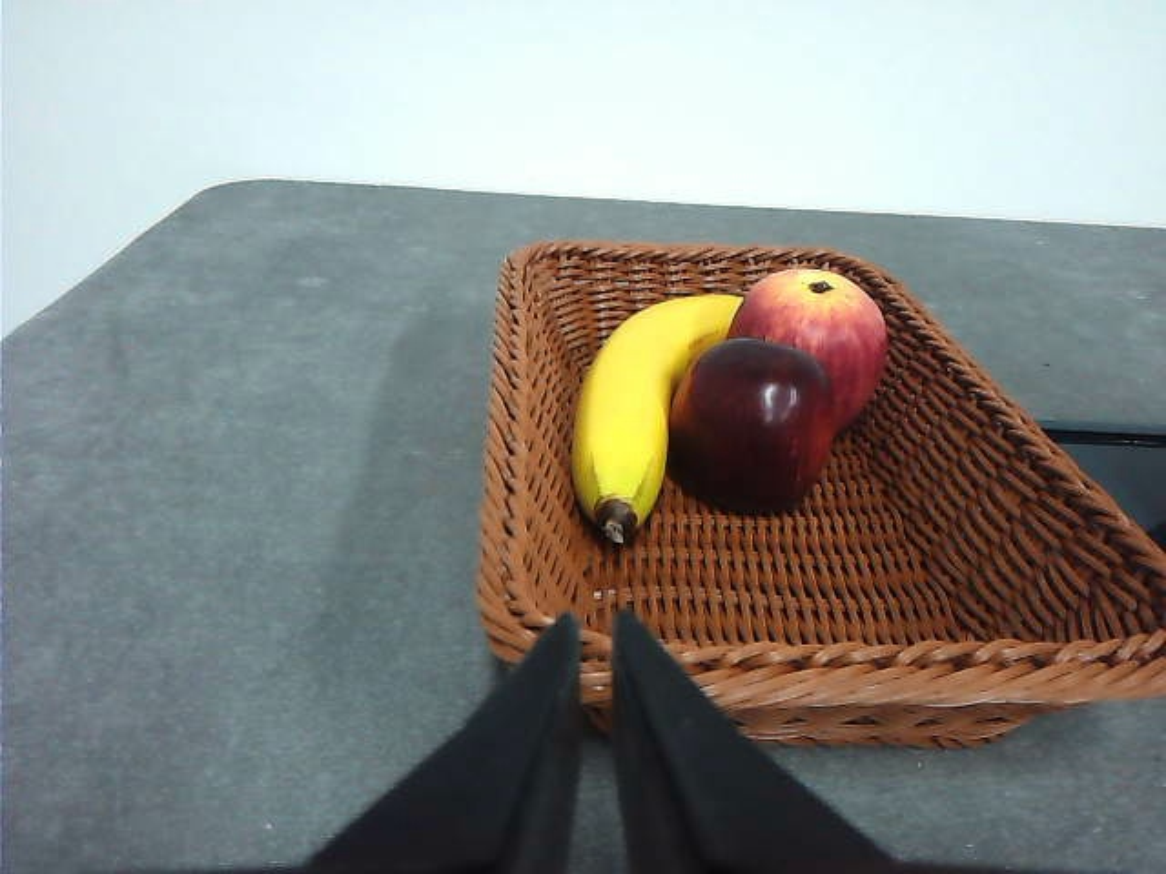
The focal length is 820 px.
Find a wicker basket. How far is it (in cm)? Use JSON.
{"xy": [957, 590], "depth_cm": 29.3}
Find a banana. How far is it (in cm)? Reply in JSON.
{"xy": [645, 355], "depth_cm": 35.4}
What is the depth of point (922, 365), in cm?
35.6
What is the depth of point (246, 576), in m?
0.304
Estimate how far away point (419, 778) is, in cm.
7.9
